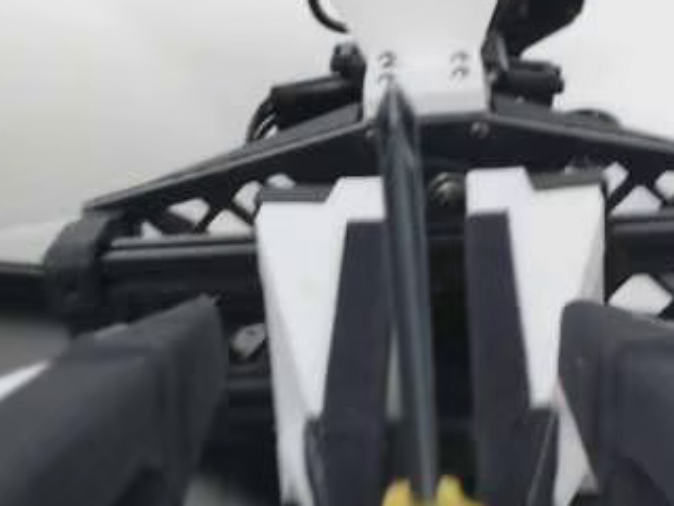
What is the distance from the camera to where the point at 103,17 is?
33.99 inches

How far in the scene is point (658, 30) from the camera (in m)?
0.822

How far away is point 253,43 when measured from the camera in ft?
2.895

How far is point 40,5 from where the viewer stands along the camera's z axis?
0.855m

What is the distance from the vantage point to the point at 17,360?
2.479 ft

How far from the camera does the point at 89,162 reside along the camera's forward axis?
2.940ft

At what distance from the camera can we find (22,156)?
888 millimetres

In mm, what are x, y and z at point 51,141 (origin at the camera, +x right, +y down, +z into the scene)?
(-186, -73, 888)

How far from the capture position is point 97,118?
2.907 feet

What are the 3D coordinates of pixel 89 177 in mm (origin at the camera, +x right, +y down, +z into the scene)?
(-164, -50, 900)

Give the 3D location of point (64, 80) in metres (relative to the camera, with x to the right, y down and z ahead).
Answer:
(-0.176, -0.111, 0.875)

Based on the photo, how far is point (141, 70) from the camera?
0.879 meters
